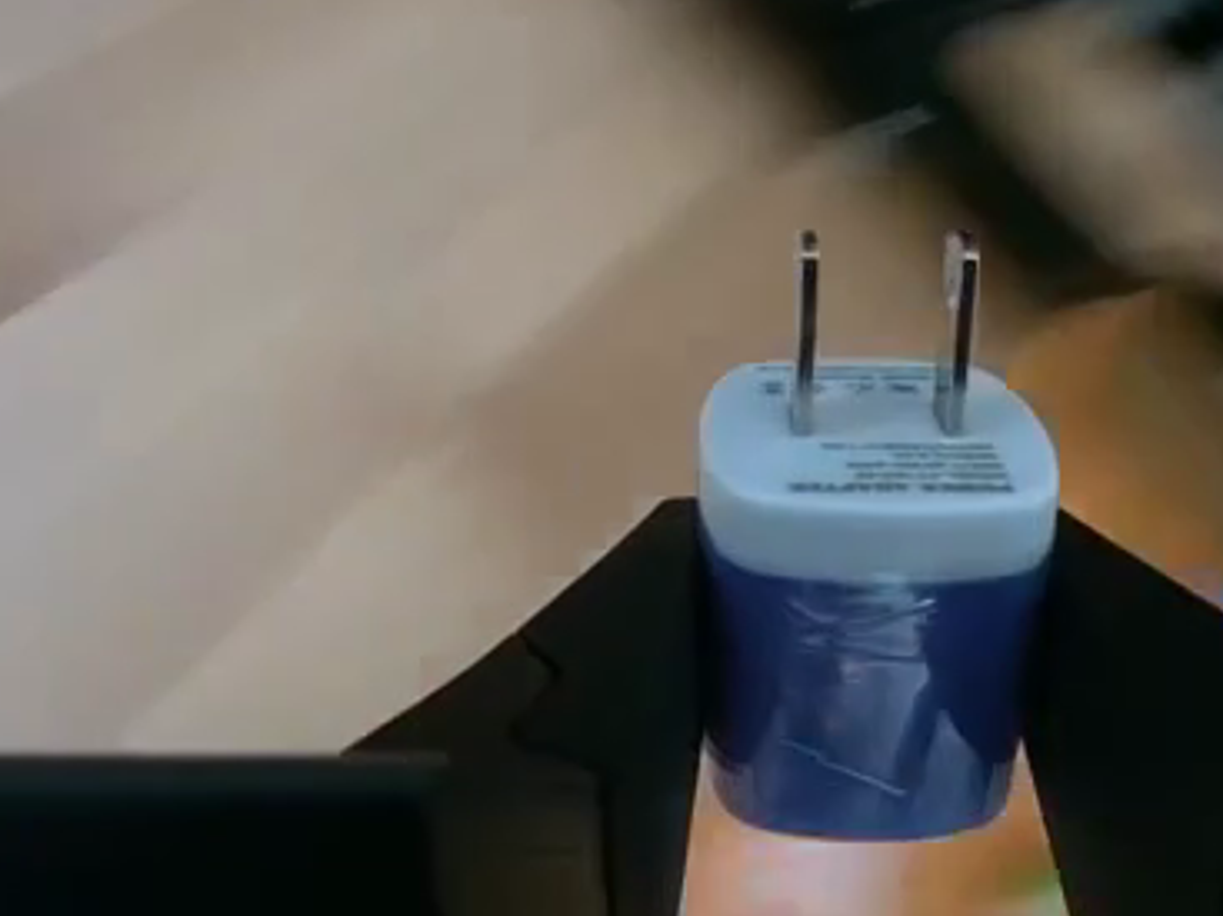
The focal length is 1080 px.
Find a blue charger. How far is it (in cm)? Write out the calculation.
Pixel: (864, 581)
Edge pixels: (701, 537), (1054, 537)
Size in the image = 1054 - 701 = 353 px
Actual size ~ 2.9 cm
Distance = focal length * actual size / size in the image = 1080 * 2.9 / 353 = 8.9 cm
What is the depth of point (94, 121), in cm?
28.4
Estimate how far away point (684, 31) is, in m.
0.390
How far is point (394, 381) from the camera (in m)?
0.301
